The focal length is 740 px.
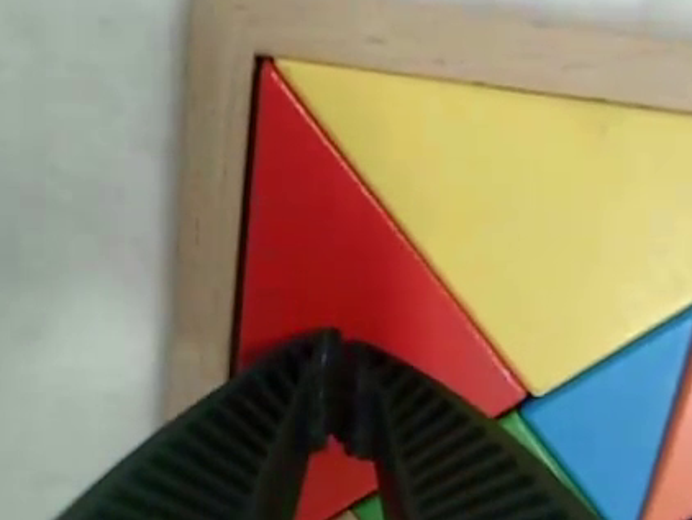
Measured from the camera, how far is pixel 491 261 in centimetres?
11.1

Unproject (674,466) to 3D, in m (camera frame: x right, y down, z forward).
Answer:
(0.055, 0.034, 0.122)

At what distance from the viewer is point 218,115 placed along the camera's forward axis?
4.15 inches

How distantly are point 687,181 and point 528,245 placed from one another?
0.02 m

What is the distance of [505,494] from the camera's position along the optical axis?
0.09 meters

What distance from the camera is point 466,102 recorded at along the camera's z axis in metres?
0.10

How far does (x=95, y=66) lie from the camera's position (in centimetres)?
10.6

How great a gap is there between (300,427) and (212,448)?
0.02m

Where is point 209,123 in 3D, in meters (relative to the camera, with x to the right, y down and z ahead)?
(-0.020, -0.019, 0.106)

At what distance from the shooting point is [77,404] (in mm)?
131

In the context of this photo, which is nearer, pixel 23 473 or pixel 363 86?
pixel 363 86

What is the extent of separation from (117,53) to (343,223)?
40 mm

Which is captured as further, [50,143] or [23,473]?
[23,473]

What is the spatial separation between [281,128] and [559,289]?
48mm

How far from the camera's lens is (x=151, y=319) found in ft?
0.40

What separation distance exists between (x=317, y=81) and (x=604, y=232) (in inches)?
1.86

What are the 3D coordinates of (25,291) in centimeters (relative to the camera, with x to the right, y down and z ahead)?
(-5.1, 0.5, 12.2)

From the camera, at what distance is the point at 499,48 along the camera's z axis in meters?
0.10

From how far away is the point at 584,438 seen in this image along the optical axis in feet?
0.40

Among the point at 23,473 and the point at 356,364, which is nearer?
the point at 356,364

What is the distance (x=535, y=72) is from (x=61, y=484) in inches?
4.29
